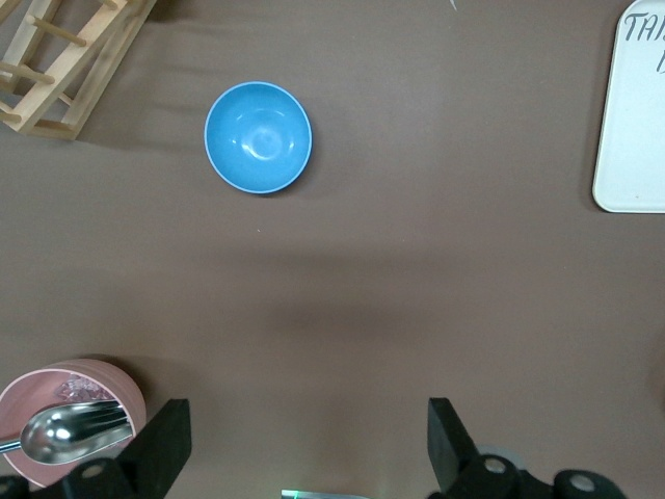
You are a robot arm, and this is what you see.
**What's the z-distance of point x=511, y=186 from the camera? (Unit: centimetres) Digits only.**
55.2

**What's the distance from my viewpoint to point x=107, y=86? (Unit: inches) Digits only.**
21.4

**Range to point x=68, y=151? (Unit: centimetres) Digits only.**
56.5

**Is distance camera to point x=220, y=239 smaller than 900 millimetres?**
Yes

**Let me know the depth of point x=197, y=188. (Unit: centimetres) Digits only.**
56.9

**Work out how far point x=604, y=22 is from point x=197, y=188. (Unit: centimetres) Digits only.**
57.5

